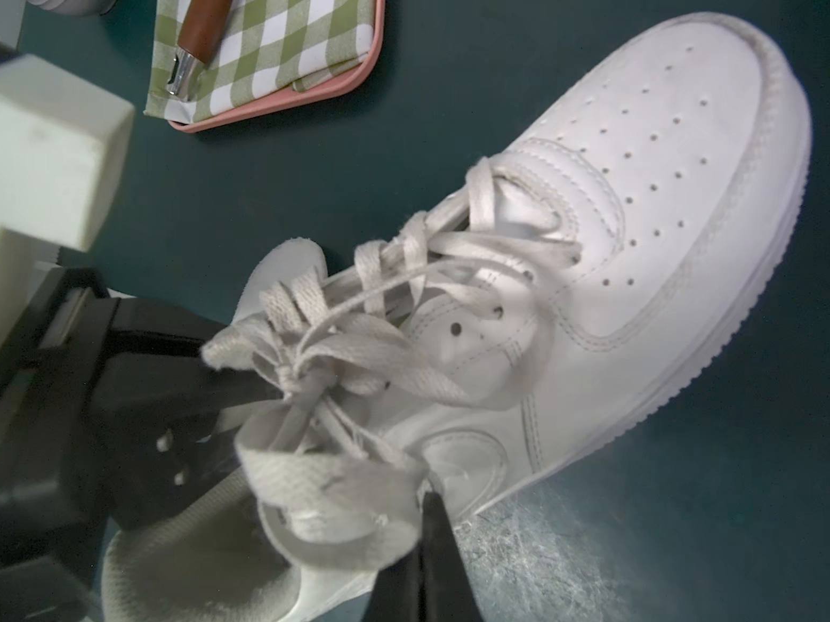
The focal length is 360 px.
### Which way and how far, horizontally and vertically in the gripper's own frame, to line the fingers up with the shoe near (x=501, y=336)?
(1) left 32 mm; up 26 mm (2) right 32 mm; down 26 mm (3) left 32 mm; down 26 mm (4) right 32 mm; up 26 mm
(4)

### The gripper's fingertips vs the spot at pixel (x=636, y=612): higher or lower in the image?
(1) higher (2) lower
(1)

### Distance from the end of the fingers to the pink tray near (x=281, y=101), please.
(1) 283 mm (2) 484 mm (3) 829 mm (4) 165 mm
(1)

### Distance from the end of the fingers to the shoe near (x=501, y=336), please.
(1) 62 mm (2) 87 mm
(1)

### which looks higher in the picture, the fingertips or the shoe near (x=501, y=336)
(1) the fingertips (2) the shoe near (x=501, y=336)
(2)

